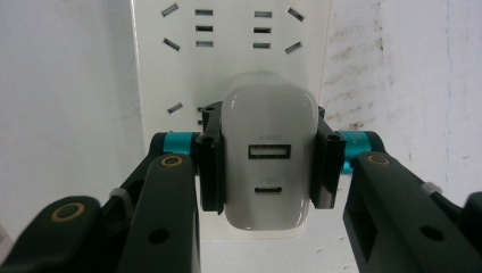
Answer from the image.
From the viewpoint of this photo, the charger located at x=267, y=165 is 7 centimeters away.
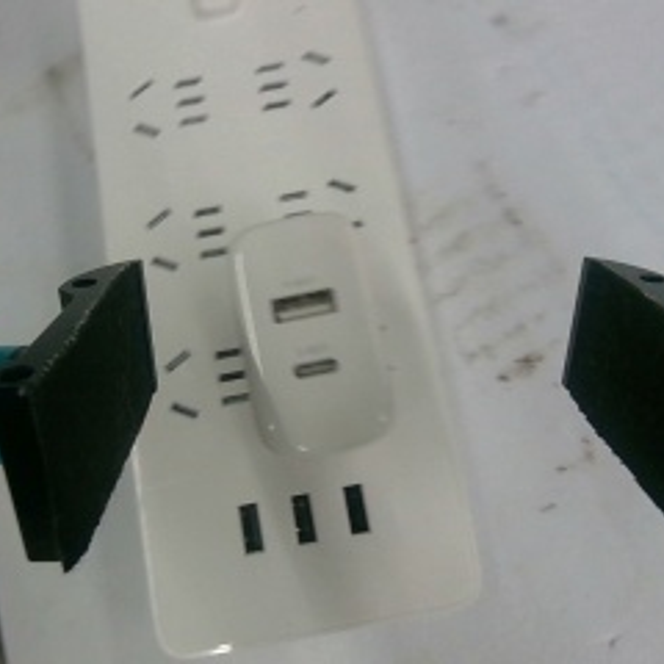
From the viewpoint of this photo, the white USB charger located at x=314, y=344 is 17 centimeters away.
